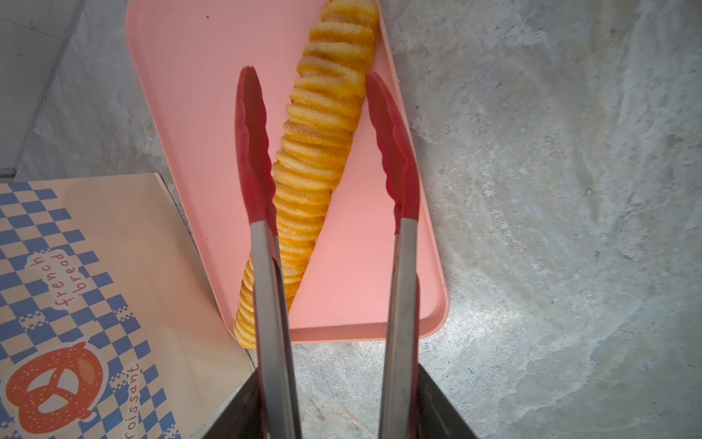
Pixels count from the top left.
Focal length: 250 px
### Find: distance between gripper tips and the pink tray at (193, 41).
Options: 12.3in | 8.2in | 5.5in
12.3in

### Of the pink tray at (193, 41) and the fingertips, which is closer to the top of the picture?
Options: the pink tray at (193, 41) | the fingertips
the pink tray at (193, 41)

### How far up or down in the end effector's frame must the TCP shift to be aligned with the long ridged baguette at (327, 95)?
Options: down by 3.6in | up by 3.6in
up by 3.6in

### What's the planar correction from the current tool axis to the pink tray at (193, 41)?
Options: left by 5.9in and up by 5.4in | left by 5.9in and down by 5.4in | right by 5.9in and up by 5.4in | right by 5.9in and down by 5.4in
left by 5.9in and up by 5.4in

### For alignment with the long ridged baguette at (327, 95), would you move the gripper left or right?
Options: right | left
left

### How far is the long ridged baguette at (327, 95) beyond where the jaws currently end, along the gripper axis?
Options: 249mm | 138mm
138mm

